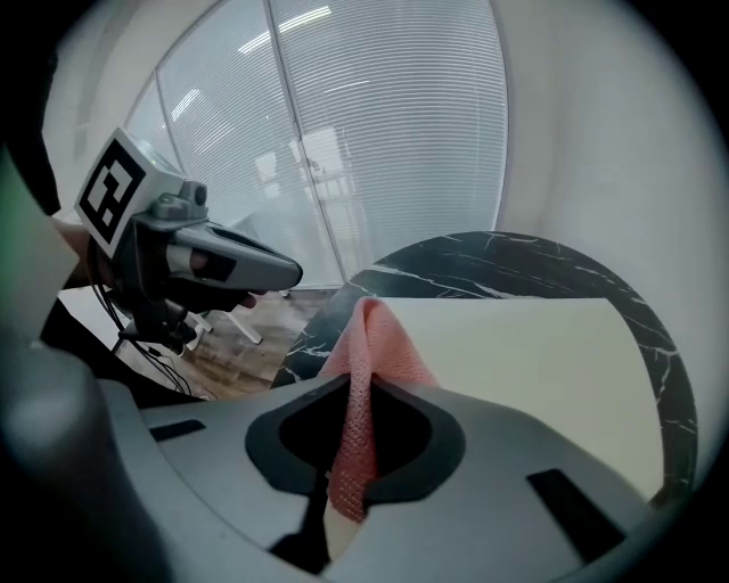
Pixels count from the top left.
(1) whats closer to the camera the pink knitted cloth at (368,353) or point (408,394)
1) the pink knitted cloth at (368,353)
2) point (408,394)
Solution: 2) point (408,394)
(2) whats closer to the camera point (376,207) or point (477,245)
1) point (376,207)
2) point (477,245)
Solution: 2) point (477,245)
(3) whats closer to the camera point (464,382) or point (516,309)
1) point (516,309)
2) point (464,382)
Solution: 2) point (464,382)
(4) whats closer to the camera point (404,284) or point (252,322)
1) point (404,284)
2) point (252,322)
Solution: 1) point (404,284)
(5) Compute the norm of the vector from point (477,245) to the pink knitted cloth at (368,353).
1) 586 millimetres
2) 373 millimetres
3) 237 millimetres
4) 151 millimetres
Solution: 2) 373 millimetres
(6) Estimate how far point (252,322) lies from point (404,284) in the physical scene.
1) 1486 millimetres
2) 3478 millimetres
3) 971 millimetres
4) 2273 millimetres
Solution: 1) 1486 millimetres
